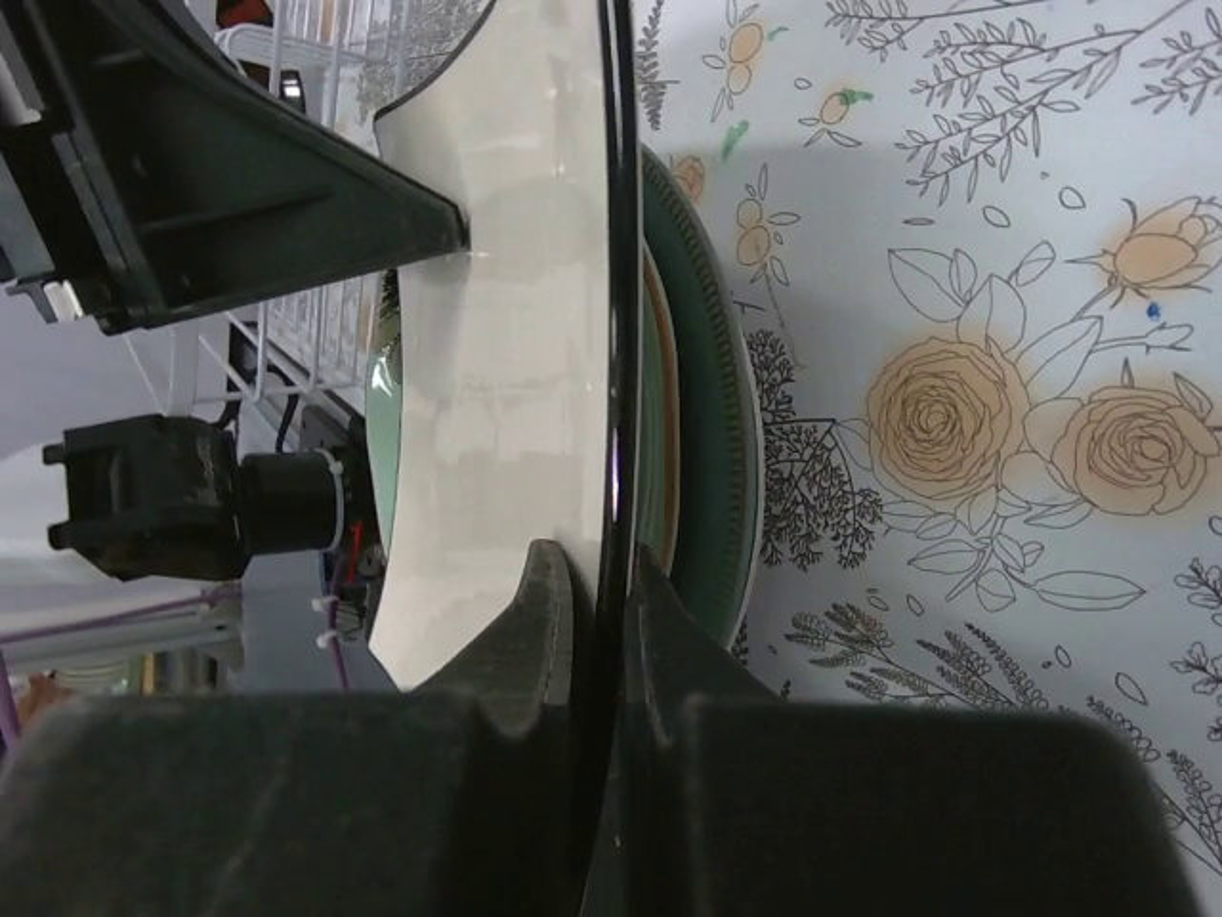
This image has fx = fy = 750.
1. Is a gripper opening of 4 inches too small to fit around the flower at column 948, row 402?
no
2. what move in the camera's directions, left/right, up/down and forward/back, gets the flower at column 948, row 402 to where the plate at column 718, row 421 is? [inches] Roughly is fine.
left by 2, then down by 0, then back by 0
